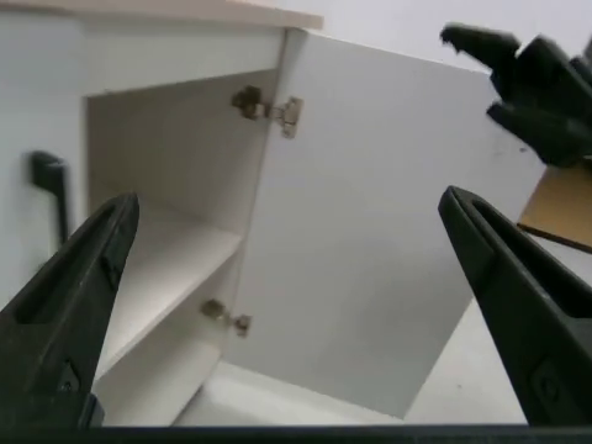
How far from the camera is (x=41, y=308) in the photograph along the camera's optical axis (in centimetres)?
8.0

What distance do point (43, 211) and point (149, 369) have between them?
22.54 inches

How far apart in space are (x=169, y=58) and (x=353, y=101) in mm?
320

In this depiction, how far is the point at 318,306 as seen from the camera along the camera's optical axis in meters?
0.74

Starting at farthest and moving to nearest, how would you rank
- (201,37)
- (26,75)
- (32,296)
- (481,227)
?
(201,37) → (26,75) → (481,227) → (32,296)

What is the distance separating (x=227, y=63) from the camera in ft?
1.37

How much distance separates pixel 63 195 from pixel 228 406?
725 millimetres

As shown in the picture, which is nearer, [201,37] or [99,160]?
[201,37]

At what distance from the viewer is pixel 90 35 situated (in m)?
0.24

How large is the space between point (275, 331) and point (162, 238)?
0.29 metres

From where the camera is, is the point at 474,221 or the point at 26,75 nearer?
the point at 474,221

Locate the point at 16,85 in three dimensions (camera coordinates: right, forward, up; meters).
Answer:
(-0.154, 0.207, 0.075)

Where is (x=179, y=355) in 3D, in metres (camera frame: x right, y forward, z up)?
(-0.235, 0.781, -0.269)

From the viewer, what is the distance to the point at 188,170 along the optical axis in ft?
2.24

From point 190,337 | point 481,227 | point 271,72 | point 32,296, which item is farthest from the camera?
point 190,337

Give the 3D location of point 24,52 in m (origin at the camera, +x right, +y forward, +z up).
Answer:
(-0.147, 0.204, 0.092)

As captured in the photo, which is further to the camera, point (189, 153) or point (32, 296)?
point (189, 153)

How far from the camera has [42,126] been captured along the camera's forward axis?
0.23 m

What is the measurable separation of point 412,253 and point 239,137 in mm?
334

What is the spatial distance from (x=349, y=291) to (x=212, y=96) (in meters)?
0.40

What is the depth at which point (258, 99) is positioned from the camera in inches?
23.45

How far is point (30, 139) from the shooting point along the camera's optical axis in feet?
0.74

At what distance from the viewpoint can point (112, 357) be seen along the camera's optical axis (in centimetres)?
42.8
